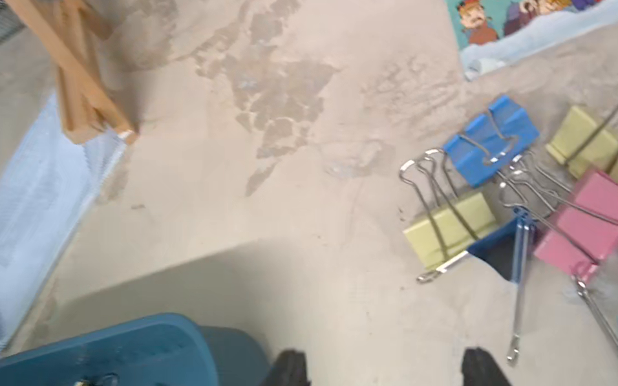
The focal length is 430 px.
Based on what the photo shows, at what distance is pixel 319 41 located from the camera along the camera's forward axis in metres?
0.361

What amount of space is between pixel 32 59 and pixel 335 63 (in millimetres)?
480

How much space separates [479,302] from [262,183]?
186mm

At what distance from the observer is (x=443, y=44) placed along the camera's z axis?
295 mm

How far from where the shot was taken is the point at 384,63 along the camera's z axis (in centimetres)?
31.9

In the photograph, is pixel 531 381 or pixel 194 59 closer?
pixel 531 381

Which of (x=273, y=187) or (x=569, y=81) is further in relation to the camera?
(x=273, y=187)

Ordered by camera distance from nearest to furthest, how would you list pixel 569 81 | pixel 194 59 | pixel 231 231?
pixel 569 81
pixel 231 231
pixel 194 59

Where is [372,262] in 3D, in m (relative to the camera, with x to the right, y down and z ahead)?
(0.044, 0.041, 0.292)

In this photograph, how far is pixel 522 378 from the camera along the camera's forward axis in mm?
230

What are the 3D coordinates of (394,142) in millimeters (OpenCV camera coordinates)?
(61, -34, 301)

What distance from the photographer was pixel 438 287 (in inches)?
10.41

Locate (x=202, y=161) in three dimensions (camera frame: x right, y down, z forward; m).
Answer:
(-0.089, -0.028, 0.404)

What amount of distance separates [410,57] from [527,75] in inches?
3.42

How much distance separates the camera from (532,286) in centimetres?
23.5

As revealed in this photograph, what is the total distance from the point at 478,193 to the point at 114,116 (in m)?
0.346

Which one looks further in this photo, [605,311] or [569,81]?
[569,81]

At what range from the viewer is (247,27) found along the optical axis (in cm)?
41.4

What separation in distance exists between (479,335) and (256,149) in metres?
0.217

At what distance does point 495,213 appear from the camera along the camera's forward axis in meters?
0.253

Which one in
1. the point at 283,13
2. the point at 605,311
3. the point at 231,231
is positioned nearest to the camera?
the point at 605,311

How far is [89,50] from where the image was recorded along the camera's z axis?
0.474 metres

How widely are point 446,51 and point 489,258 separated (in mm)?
147
